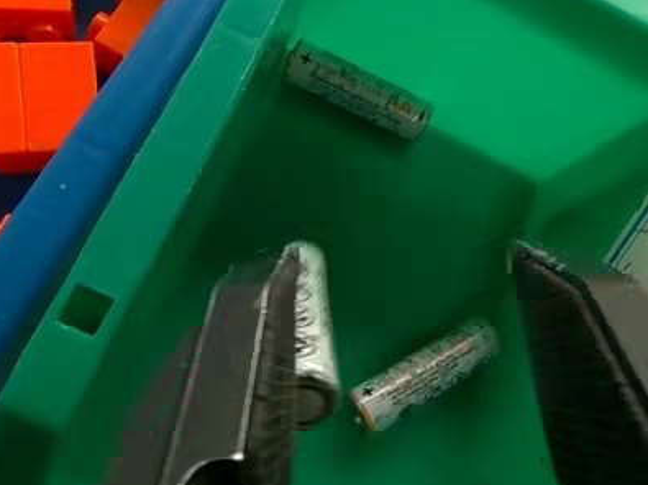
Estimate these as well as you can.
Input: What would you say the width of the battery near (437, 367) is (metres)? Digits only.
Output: 0.013
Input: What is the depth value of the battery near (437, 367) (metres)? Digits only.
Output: 0.183
